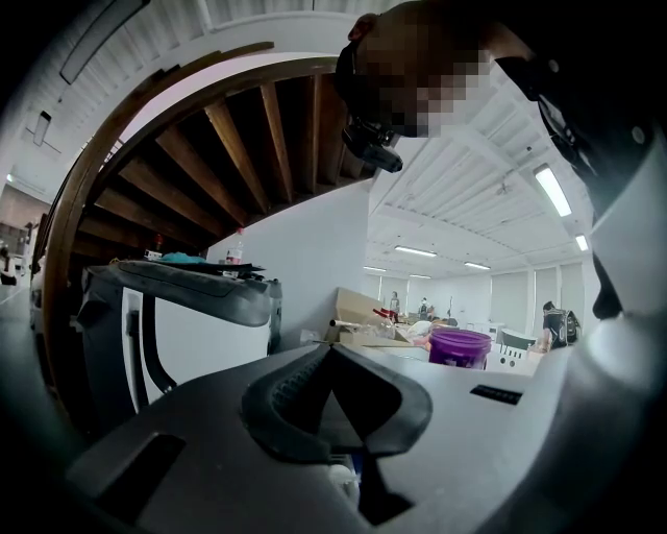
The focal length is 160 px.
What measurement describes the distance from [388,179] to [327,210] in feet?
2.526

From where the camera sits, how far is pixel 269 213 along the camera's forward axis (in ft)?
5.058

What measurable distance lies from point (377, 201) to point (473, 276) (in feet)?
15.074

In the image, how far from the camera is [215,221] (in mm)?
1318

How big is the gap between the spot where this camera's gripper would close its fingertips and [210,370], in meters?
0.392

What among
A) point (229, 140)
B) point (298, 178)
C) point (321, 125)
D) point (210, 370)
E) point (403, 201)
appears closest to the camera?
point (210, 370)

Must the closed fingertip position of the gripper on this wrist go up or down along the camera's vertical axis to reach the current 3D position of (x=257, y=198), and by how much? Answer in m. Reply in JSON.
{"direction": "up", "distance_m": 0.652}

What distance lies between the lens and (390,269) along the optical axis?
14.904 ft

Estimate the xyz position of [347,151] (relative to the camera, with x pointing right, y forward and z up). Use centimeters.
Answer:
(16.7, 131.6, 111.3)

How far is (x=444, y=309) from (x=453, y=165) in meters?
4.738

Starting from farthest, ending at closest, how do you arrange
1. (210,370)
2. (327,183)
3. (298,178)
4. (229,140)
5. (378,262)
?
1. (378,262)
2. (327,183)
3. (298,178)
4. (229,140)
5. (210,370)

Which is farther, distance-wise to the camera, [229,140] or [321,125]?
[321,125]

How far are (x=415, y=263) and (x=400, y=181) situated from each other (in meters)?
3.520

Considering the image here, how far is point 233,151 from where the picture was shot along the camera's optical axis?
28.94 inches

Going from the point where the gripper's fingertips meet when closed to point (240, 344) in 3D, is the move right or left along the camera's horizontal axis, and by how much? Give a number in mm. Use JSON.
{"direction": "left", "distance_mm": 234}

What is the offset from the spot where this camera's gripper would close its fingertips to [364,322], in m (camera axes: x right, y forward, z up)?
(0.236, 0.971, -0.347)

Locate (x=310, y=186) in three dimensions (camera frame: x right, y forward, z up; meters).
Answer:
(-0.204, 1.483, 0.819)

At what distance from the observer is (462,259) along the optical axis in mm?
3896

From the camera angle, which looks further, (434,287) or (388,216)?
(434,287)

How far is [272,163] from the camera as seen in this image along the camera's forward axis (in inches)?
39.03

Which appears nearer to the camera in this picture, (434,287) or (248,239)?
(248,239)

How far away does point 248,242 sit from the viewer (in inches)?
59.79

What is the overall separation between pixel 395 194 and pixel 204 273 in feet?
8.185

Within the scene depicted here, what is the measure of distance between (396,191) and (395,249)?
2.017 metres

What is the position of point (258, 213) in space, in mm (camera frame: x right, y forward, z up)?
(-741, 1514, 562)

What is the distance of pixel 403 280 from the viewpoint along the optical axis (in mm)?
5078

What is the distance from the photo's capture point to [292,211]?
161.0 cm
